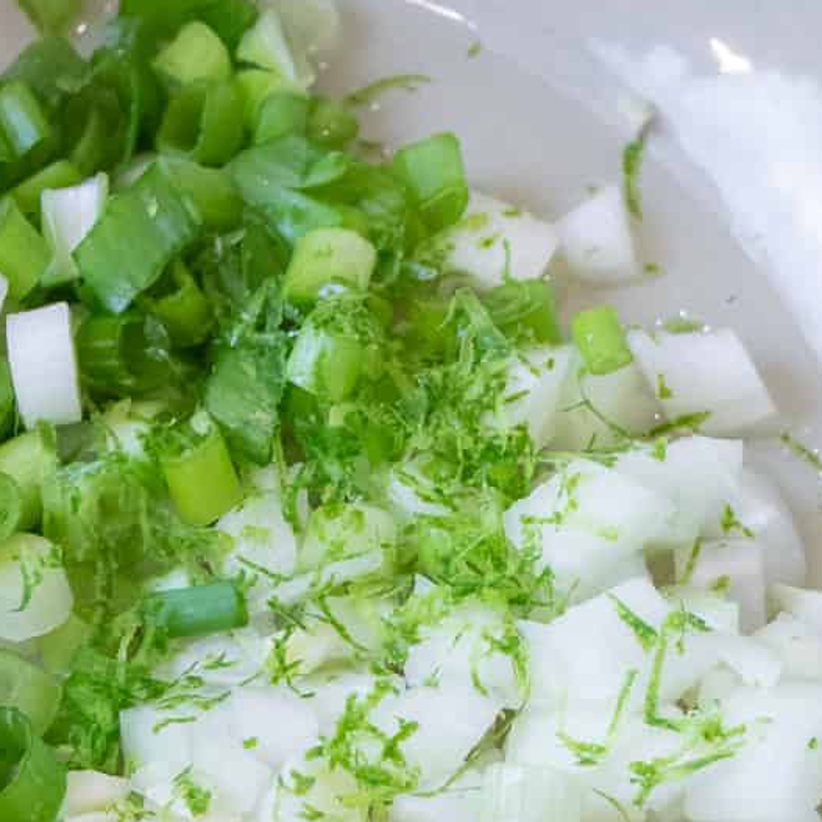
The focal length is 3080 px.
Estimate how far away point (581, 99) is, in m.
0.290
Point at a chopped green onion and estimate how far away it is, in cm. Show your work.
Location: (134, 240)
Opposite edges: (92, 297), (177, 186)
Span in pixels = √((177 - 92)² + (297 - 186)²) = 140 px
Actual span ≈ 1.2 cm
Distance = focal length × actual span / span in pixels = 3080 × 1.2 / 140 = 26.4 cm
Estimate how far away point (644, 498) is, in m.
0.251
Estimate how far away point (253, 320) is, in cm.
26.7
